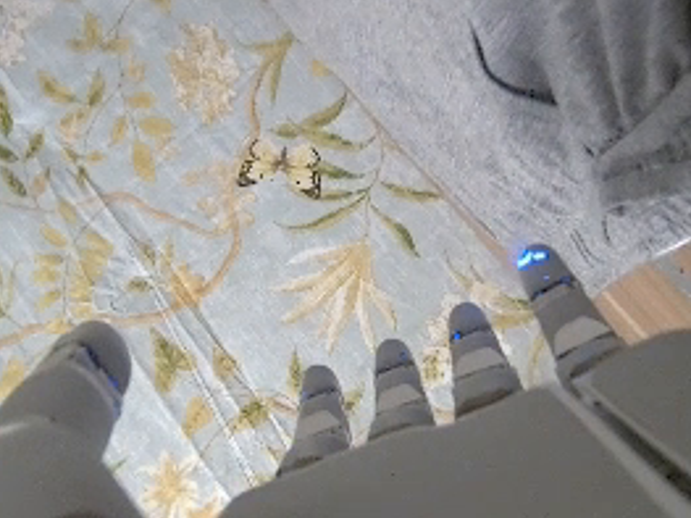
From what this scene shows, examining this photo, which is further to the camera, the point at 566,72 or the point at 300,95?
the point at 300,95

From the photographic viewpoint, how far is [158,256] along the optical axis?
0.563 meters

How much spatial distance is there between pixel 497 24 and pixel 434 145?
22.1cm

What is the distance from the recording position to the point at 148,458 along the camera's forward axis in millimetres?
540

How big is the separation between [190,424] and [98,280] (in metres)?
0.158

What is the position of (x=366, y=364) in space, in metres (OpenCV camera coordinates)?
(0.019, 0.090, 0.536)

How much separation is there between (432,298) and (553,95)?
0.311 m

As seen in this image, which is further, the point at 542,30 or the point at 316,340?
the point at 316,340

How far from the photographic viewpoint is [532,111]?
0.258 m

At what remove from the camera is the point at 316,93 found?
0.572 meters

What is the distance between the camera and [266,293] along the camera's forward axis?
0.551 metres

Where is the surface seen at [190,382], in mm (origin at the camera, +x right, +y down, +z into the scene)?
(-147, 108, 546)

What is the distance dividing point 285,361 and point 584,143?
362mm

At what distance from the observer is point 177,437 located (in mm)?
540

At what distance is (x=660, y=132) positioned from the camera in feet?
0.599

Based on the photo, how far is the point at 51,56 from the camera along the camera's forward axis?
59.6cm

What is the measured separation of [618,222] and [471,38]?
0.097 m

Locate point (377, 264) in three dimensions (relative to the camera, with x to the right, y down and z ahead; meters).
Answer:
(0.028, 0.006, 0.547)

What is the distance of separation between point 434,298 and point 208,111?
0.272 m

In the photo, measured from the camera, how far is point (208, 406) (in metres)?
0.542
